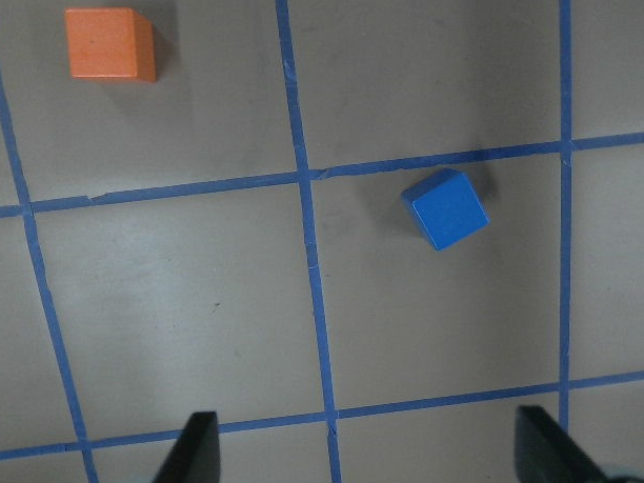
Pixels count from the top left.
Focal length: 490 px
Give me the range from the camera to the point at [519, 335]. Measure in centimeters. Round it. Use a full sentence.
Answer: The range from the camera to the point at [519, 335] is 48 cm.
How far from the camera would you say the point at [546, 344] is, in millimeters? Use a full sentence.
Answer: From the lens, the point at [546, 344] is about 479 mm away.
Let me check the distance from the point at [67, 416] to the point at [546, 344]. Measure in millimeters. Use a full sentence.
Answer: Taking depth into account, the point at [67, 416] and the point at [546, 344] are 476 mm apart.
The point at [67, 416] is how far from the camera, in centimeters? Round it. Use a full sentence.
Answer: The point at [67, 416] sits 48 cm from the camera.
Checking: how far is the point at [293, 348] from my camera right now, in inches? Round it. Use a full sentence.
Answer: Seen from the camera, the point at [293, 348] lies at a depth of 19 in.
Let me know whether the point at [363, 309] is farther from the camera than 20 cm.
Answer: yes
